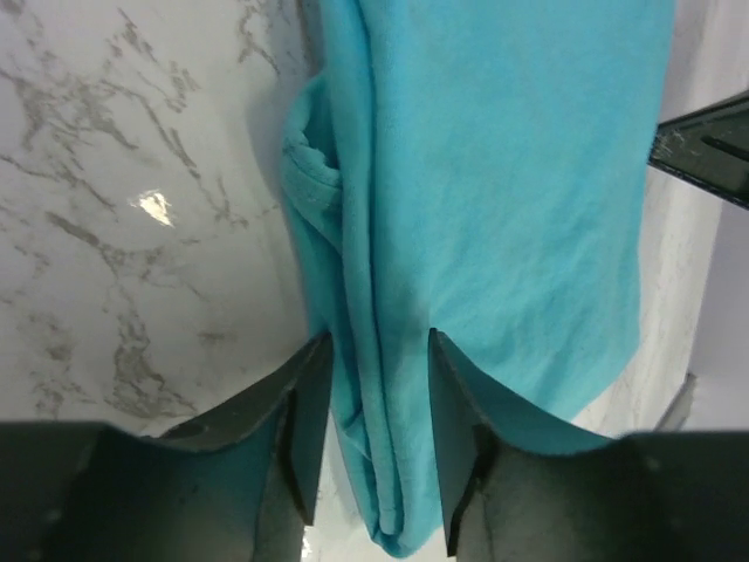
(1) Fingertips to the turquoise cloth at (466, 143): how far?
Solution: Distance is 6.9 centimeters.
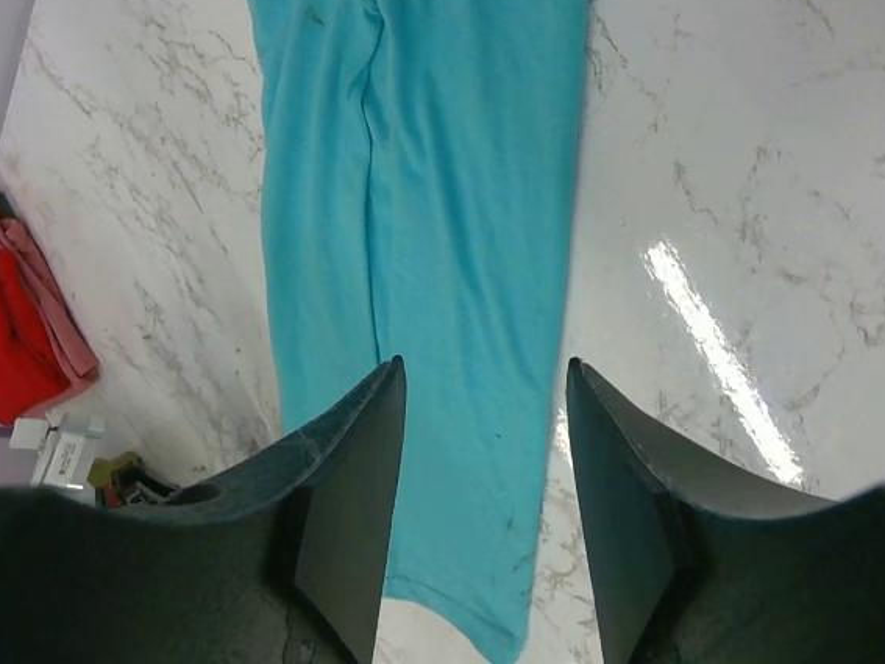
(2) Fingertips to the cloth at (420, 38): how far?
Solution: Distance is 19.4 centimeters.
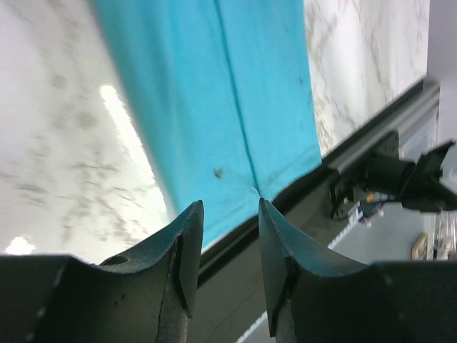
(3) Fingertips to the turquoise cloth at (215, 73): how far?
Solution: Distance is 14.9 centimeters.
